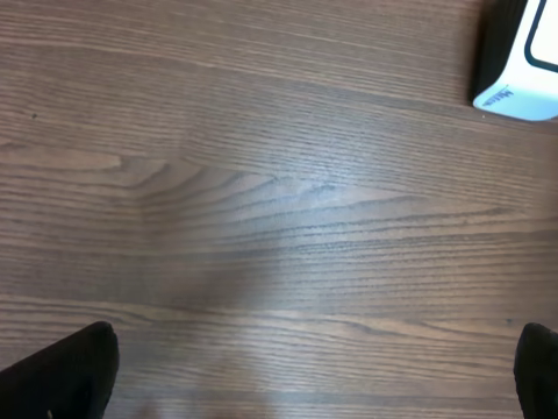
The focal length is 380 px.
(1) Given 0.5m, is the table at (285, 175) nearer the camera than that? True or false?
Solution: true
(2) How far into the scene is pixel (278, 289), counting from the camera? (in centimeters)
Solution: around 34.3cm
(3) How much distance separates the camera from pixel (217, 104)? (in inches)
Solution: around 13.4in
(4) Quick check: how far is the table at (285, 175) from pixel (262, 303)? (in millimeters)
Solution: around 117mm
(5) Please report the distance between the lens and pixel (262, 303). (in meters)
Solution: around 0.341m
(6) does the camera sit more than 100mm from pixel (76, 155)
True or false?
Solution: true
